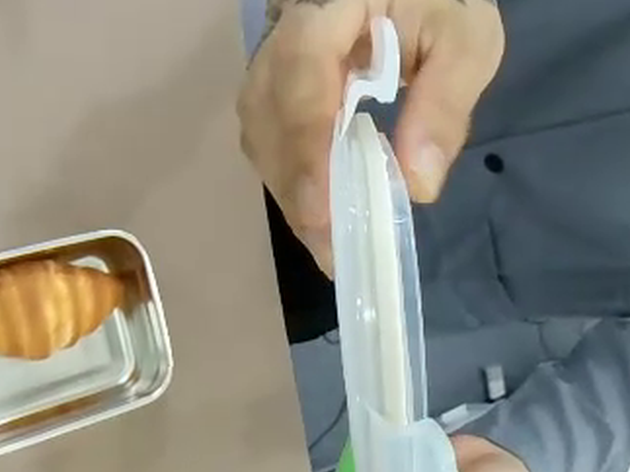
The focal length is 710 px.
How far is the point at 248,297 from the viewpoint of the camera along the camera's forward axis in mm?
602

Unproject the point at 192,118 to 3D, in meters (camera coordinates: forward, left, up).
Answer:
(0.599, 0.107, 0.102)

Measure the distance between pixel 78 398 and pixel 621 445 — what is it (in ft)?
1.314

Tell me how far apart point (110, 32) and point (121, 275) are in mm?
208

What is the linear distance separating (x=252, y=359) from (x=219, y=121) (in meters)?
0.207

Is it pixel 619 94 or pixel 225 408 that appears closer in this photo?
pixel 619 94

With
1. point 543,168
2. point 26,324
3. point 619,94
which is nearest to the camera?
point 26,324

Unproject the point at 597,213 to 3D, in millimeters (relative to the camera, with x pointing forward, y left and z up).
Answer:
(522, -219, 21)

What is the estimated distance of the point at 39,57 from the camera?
0.532 meters

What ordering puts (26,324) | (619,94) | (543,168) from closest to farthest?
(26,324)
(619,94)
(543,168)

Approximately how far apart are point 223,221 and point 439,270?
20.4 cm

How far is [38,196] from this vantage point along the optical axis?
0.518 m

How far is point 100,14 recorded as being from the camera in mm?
563

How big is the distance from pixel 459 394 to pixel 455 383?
43mm

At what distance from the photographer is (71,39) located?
0.549 meters

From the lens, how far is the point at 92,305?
48.1 cm

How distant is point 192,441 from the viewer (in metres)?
0.555

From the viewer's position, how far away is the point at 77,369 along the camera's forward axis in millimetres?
513

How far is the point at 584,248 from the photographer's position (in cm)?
54.2

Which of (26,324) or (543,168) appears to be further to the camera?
(543,168)

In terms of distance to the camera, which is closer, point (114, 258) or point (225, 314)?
point (114, 258)

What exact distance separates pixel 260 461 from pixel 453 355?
145.8 cm

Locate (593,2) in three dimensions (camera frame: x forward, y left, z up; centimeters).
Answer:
(49.7, -20.7, 18.5)
